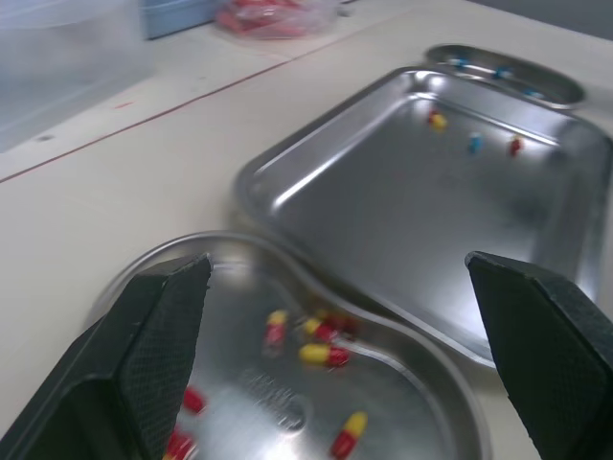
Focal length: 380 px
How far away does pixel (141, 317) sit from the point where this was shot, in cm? I'd say 6.4 cm.
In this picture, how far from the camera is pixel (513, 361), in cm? 7.9 cm from the camera.
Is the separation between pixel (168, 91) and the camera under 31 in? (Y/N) Y
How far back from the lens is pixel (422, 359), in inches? 6.6 in from the camera.
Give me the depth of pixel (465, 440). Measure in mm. I'd estimate 147 mm.
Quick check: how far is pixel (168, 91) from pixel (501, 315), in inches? ~13.7 in
